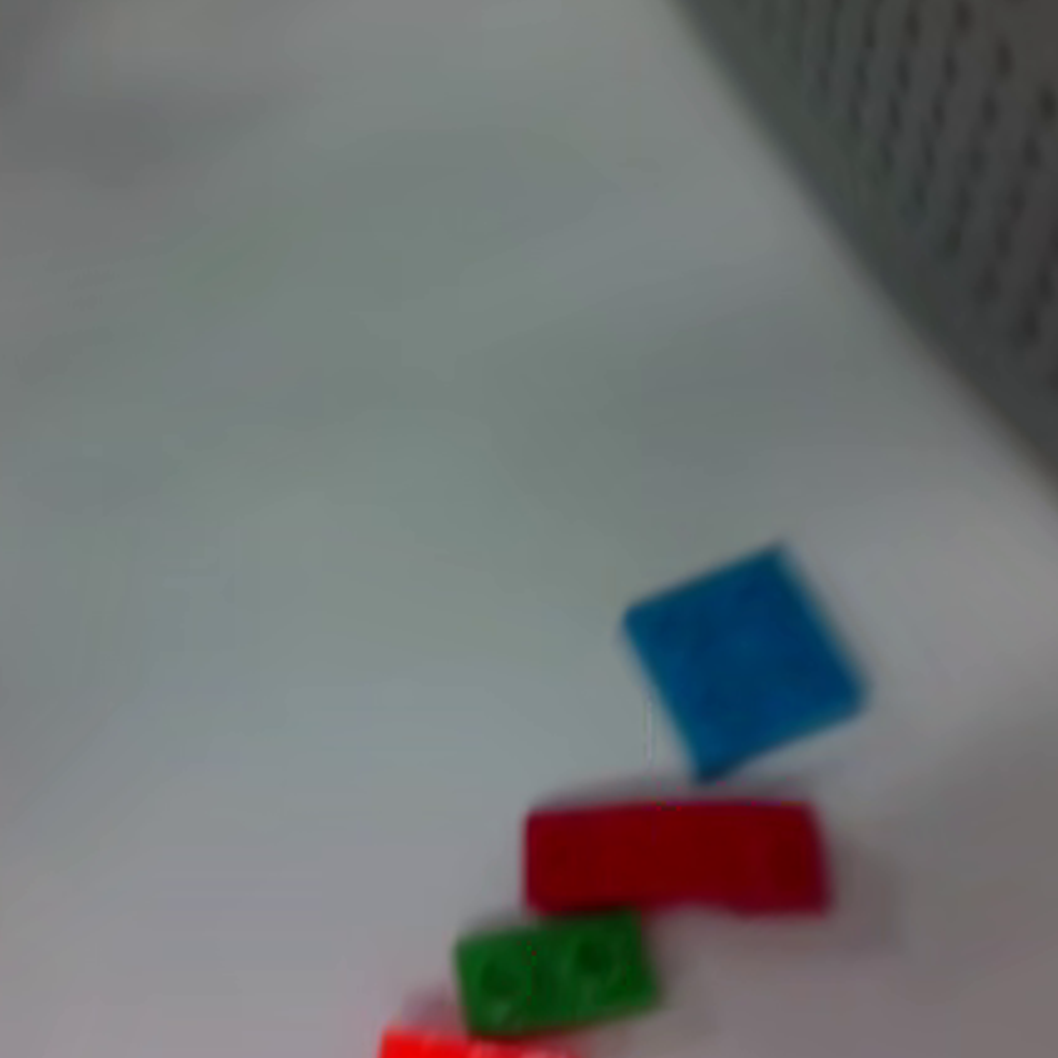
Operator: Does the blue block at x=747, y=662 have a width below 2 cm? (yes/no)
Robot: No.
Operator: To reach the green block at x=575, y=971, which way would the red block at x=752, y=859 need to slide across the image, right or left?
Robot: Left.
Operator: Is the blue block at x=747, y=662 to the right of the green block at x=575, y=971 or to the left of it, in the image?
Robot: Right.
